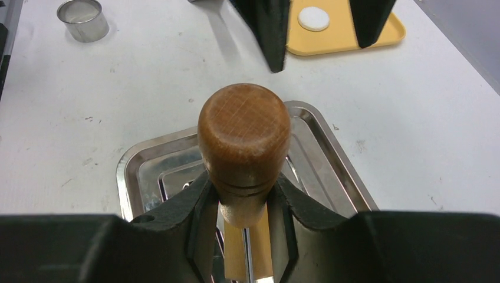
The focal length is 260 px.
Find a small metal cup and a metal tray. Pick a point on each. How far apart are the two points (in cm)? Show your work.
Small metal cup: at (80, 15), depth ~ 38.6 cm
Metal tray: at (160, 164), depth ~ 30.3 cm
Gap across the image ~ 26.8 cm
Depth gap = 38.6 - 30.3 = 8.3 cm
Total distance = sqrt(gap across the image**2 + depth gap**2) = sqrt(26.8**2 + 8.3**2) = 28.1 cm
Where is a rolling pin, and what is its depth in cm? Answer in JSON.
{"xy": [243, 121], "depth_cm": 7.0}
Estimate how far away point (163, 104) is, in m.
0.34
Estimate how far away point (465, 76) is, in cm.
41.0
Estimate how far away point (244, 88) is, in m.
0.07
